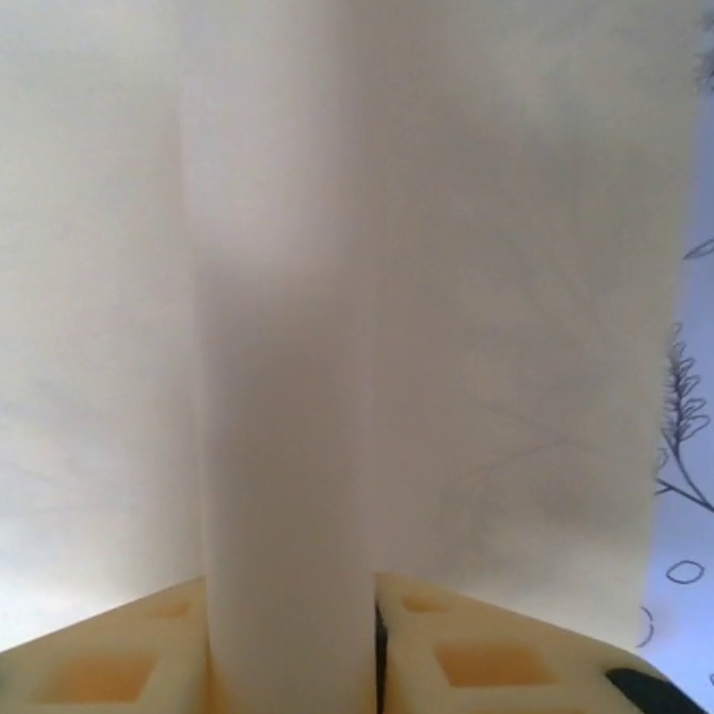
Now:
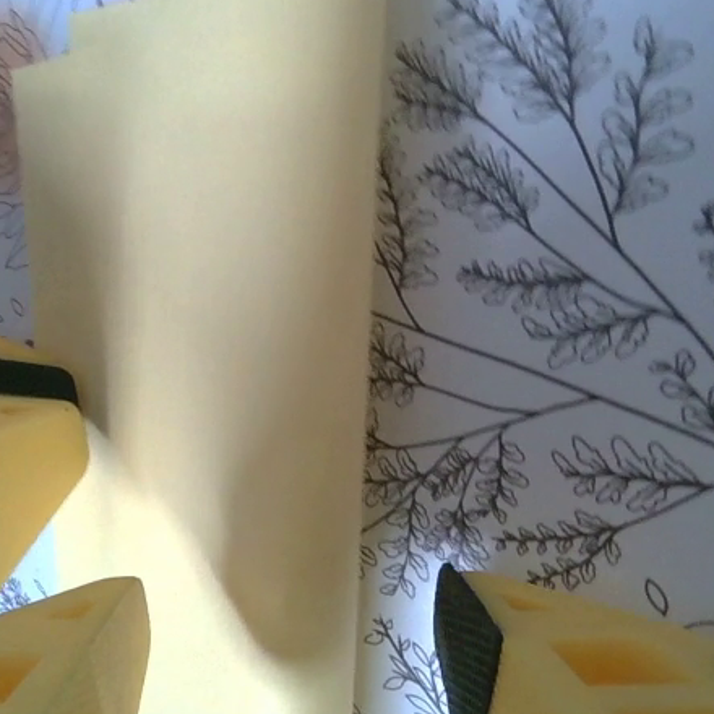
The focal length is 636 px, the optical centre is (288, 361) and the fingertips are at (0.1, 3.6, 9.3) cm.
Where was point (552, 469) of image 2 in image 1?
[528, 500]
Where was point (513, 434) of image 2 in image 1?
[498, 473]
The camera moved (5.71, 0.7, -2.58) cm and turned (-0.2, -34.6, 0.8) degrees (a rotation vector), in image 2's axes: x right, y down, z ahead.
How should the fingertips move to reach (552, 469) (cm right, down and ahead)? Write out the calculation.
Same point in image 1: (528, 500)
Lens distortion: small
With the camera's turn undone = (528, 500) rotated by (0.2, 34.6, -0.8) degrees = (1209, 577)
Disparity in x = 1209 − 552 = 657 px
Pixels from centre = 1209 − 288 = 921 px
Depth = (focal length × move right − pixels from centre × move ahead) ÷ disparity = (636 × 5.71 − 921 × (-2.58)) ÷ 657 = (3631.56 − (-2376.18)) ÷ 657 = 6007.74 ÷ 657 = 9.1 cm
Right of the camera = (x − centre x) × depth ÷ focal length = (552 − 288) × 9.1 ÷ 636 = 3.8 cm
Down from the camera = (y − centre y) × depth ÷ focal length = (469 − 361) × 9.1 ÷ 636 = 1.5 cm
From the fingertips = (right, down, depth) − fingertips = (3.8, 1.5, 9.1) − (0.1, 3.6, 9.3) = (3.7, -2.1, -0.2) cm
Between the fingers? no
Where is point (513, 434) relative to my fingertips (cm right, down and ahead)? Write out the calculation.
Same point in image 1: (498, 473)
Lens distortion: small
With the camera's turn undone = (498, 473) rotated by (0.2, 34.6, -0.8) degrees = (1131, 526)
Disparity in x = 1131 − 513 = 618 px
Pixels from centre = 1131 − 288 = 843 px
Depth = (focal length × move right − pixels from centre × move ahead) ÷ disparity = (636 × 5.71 − 843 × (-2.58)) ÷ 618 = (3631.56 − (-2174.94)) ÷ 618 = 5806.5 ÷ 618 = 9.4 cm
Right of the camera = (x − centre x) × depth ÷ focal length = (513 − 288) × 9.4 ÷ 636 = 3.3 cm
Down from the camera = (y − centre y) × depth ÷ focal length = (434 − 361) × 9.4 ÷ 636 = 1.1 cm
From the fingertips = (right, down, depth) − fingertips = (3.3, 1.1, 9.4) − (0.1, 3.6, 9.3) = (3.2, -2.5, 0.1) cm
Between the fingers? no
